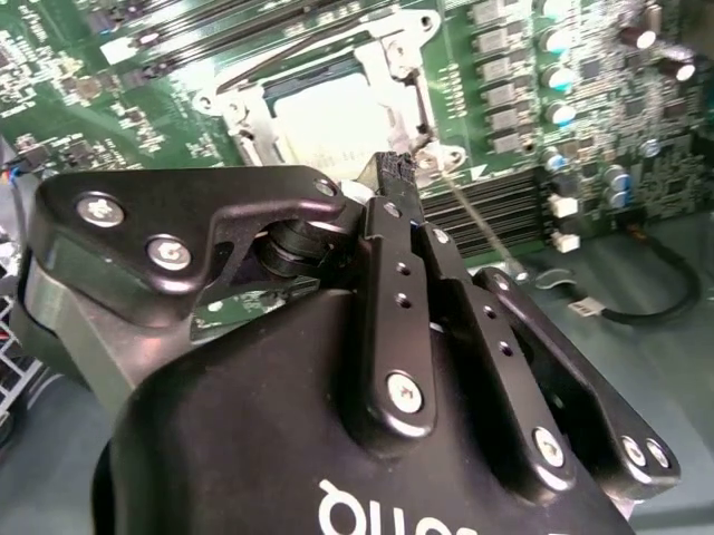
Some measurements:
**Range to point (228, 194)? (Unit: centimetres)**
9.5 cm from the camera.

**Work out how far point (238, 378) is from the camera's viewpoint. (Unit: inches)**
The camera is 2.5 in from point (238, 378).

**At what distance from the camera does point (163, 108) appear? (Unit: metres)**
About 0.186 m from the camera.

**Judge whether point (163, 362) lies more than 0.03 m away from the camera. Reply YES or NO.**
YES

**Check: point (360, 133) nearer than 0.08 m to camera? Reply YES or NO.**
NO

